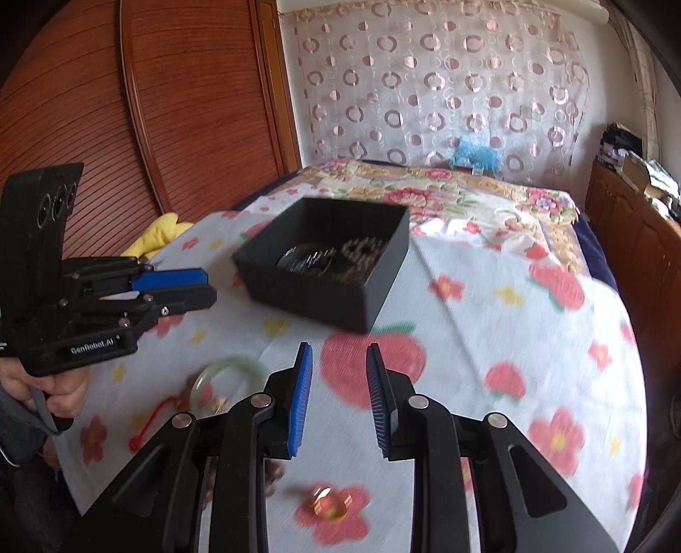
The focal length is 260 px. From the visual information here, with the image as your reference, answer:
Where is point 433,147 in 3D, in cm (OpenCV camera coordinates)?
(71.9, -106.2, 171.1)

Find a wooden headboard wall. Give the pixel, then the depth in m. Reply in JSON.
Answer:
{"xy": [170, 107], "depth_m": 0.635}

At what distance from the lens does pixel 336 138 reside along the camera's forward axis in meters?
1.975

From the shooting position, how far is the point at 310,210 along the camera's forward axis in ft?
0.980

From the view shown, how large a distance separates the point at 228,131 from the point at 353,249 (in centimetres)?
103.1

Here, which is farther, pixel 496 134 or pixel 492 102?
pixel 496 134

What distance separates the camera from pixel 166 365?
202 mm

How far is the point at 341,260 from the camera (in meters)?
0.272

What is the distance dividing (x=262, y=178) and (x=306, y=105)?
1.203 meters

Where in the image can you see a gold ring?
(325,506)

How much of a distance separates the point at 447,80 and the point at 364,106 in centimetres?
68.6

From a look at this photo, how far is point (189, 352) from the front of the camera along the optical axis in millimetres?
214

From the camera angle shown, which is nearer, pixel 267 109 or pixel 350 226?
pixel 350 226

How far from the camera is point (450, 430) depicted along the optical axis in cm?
6.3

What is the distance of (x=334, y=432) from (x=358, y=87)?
86.27 inches

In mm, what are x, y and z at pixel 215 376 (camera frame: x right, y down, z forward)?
(-103, 74, 192)

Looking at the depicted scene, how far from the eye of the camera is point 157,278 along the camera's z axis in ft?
0.513

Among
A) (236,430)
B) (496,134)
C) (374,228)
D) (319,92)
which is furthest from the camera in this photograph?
(319,92)

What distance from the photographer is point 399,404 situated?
0.080 meters
